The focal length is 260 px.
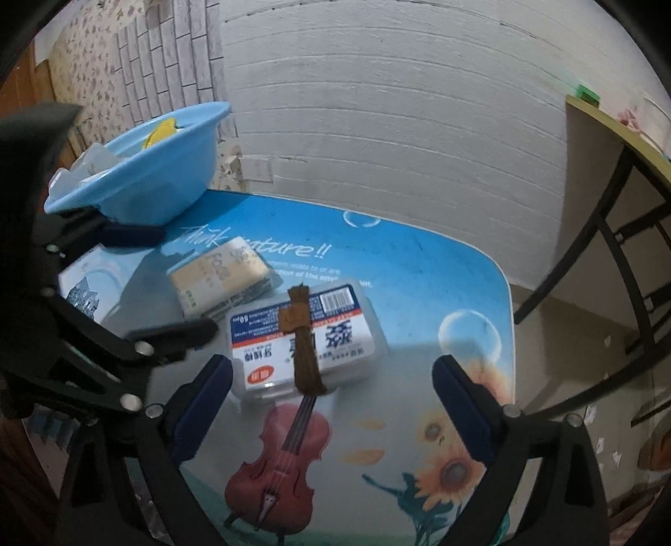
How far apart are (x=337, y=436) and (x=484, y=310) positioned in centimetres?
12.9

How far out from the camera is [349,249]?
0.648 ft

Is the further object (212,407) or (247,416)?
(247,416)

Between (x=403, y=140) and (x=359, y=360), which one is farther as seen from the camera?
(x=403, y=140)

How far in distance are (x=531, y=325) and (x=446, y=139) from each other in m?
0.695

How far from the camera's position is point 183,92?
0.559 meters

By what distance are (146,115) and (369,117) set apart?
2.851ft

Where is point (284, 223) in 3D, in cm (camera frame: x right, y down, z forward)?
(-4.2, -5.2, 21.9)

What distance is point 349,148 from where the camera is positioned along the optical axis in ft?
1.994

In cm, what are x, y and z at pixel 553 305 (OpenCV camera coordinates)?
(86.3, 8.8, 72.6)

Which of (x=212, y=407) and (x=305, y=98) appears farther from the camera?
(x=305, y=98)

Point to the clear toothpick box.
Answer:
(348,340)

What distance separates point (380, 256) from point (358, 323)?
0.280ft

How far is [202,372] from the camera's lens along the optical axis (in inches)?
3.40

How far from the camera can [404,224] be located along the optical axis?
0.716 feet

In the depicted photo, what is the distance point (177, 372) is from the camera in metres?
0.131

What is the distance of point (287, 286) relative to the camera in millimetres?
174

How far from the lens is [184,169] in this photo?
0.618ft
